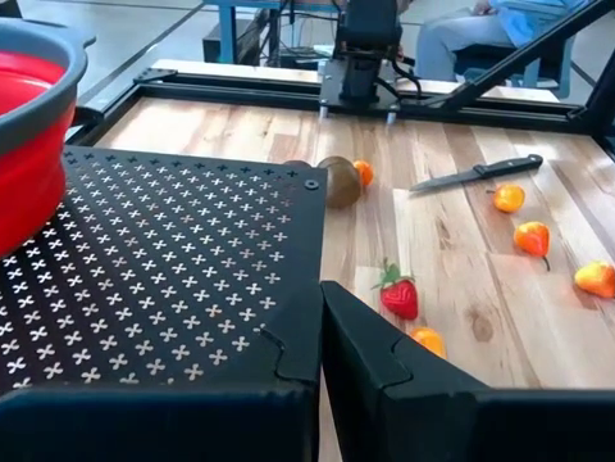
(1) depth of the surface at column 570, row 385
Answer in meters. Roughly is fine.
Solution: around 0.33 m
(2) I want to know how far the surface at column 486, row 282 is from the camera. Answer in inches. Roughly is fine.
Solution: around 16 in
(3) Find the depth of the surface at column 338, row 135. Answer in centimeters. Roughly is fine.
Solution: around 64 cm
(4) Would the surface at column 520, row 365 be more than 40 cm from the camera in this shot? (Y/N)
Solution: N
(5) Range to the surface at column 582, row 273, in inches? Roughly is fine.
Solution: around 16 in
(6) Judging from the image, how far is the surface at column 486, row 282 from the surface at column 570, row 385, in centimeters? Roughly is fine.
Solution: around 11 cm
